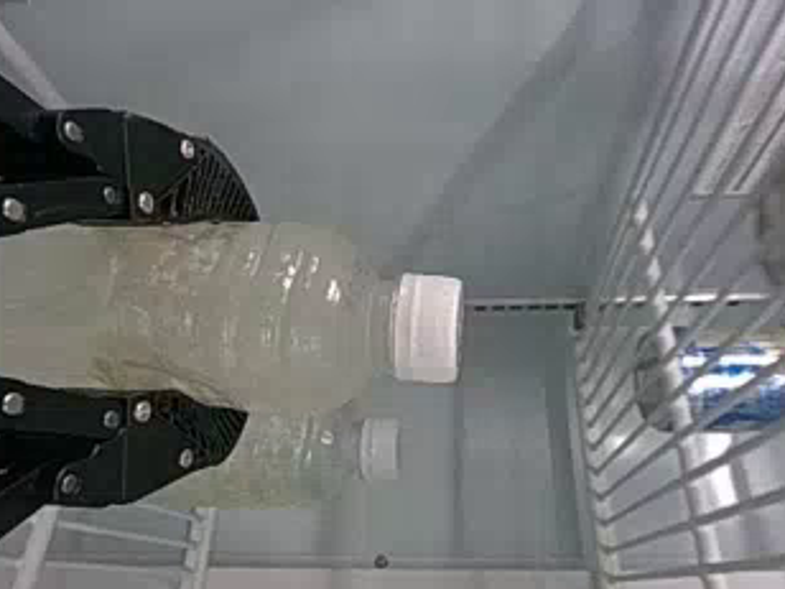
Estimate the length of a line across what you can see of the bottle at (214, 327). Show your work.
Physical size: about 4.7 cm
Edges: (210, 404), (220, 225)
Size in the image = sqrt((220 - 210)^2 + (404 - 225)^2) = 179 px
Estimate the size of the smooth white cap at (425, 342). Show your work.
Physical size: about 3.0 cm
Edges: (423, 382), (431, 275)
Size in the image = sqrt((431 - 423)^2 + (382 - 275)^2) = 107 px
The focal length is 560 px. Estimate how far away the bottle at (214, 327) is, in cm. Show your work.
Depth = focal length * physical size / size in the image = 560 * 4.7 / 179 = 14.7 cm
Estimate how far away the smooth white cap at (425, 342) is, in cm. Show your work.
Depth = focal length * physical size / size in the image = 560 * 3.0 / 107 = 15.7 cm
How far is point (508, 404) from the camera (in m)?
0.447
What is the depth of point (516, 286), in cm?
41.6
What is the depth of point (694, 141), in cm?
28.0
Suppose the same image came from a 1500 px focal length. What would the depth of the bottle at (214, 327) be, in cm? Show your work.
Depth = focal length * physical size / size in the image = 1500 * 4.7 / 179 = 39.4 cm
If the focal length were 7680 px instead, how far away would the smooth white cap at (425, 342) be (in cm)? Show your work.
Depth = focal length * physical size / size in the image = 7680 * 3.0 / 107 = 215.3 cm
